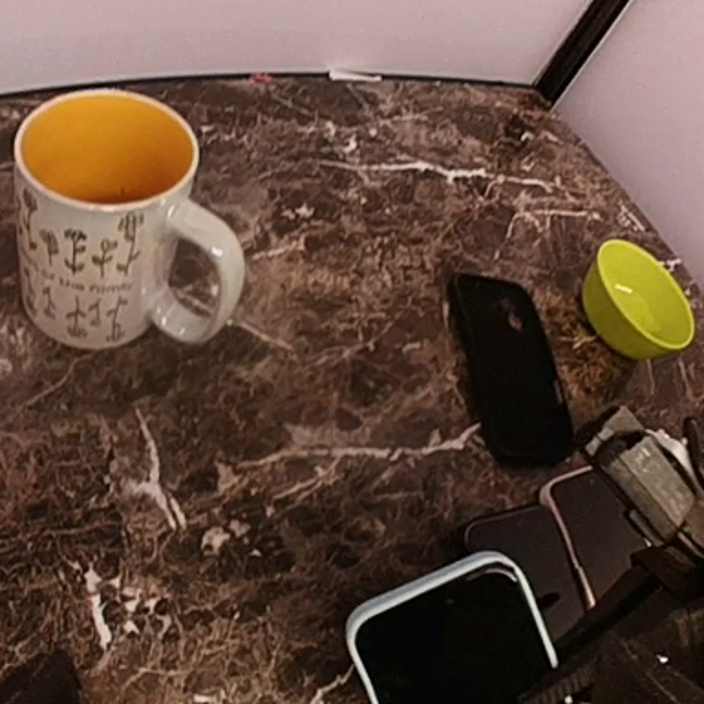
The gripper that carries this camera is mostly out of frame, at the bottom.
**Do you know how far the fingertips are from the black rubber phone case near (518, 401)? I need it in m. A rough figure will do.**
Close to 0.36 m.

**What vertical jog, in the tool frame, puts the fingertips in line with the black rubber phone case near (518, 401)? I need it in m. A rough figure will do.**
The gripper should go 0.11 m down.

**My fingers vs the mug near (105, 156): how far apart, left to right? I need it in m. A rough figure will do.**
Estimate: 0.12 m left.

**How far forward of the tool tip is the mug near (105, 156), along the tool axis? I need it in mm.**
Around 262 mm to go.

